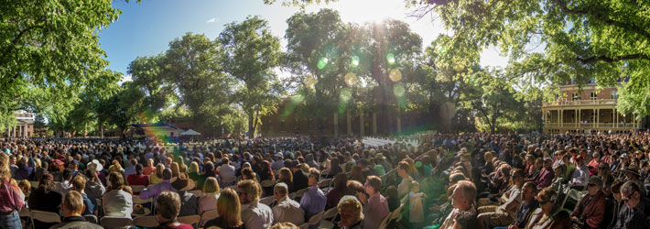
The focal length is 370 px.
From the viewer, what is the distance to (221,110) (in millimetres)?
44906

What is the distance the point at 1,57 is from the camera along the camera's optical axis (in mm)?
11656

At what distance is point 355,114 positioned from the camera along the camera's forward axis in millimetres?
47156

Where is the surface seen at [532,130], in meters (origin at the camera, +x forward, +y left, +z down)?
(62.47, -35.33, 2.73)

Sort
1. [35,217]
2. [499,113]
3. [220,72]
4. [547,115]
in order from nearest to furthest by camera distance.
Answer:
[35,217], [220,72], [499,113], [547,115]

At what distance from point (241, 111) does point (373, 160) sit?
4685 cm

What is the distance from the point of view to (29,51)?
11312 millimetres

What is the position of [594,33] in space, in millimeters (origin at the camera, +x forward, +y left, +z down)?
(14695, -10807, -3248)

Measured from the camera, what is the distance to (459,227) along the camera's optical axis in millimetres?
3652

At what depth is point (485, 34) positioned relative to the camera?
12.1 m

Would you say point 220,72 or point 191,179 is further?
point 220,72

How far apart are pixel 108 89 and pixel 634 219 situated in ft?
61.4

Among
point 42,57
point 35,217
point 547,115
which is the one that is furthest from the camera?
point 547,115

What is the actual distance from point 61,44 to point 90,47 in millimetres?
1645

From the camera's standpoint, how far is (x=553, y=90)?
17641mm

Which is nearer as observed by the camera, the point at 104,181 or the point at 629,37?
the point at 104,181

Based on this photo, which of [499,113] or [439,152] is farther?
[499,113]

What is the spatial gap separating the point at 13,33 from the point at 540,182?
640 inches

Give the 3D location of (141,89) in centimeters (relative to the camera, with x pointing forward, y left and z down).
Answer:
(4334, 2170, -298)

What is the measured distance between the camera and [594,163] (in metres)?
10.0

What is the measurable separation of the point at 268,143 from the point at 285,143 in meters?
1.37

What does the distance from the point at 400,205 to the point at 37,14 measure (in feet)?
36.7

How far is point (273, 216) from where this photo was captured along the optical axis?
187 inches
